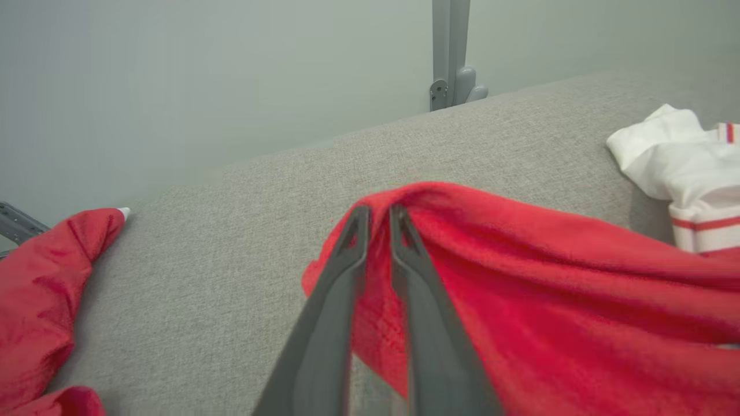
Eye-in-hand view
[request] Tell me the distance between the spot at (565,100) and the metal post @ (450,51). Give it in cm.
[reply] 31.9 cm
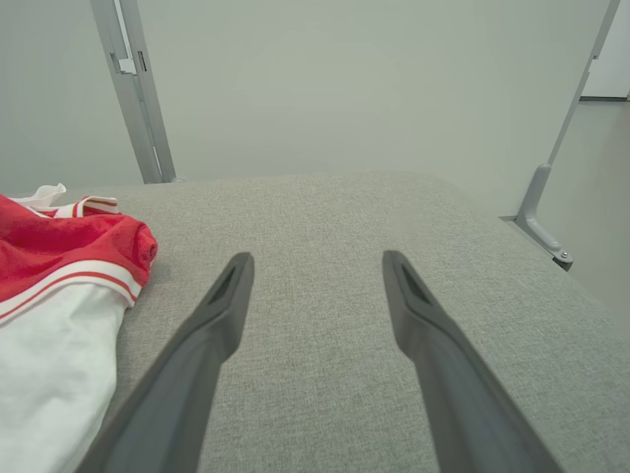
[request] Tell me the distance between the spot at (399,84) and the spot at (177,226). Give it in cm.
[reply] 59.2 cm
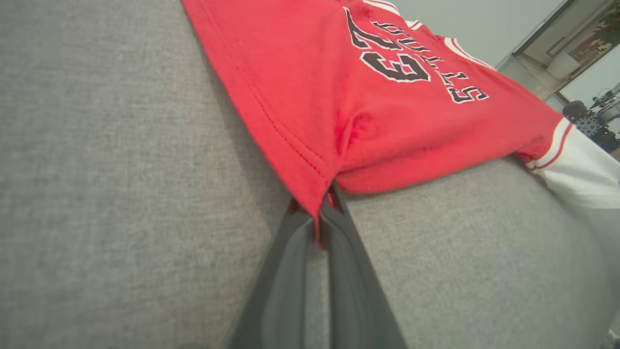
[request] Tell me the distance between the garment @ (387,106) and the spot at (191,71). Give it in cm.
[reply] 12.2 cm
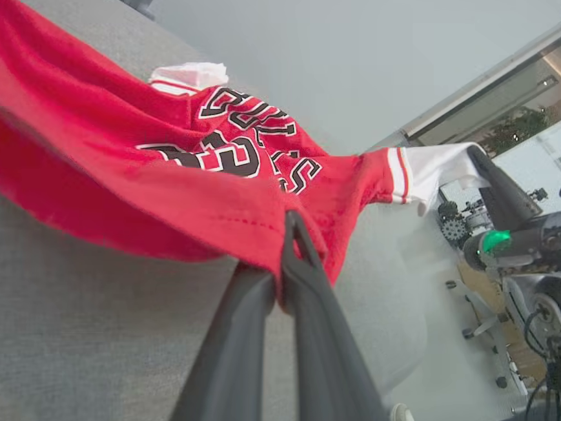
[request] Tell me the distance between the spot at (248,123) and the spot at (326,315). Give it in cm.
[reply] 25.9 cm
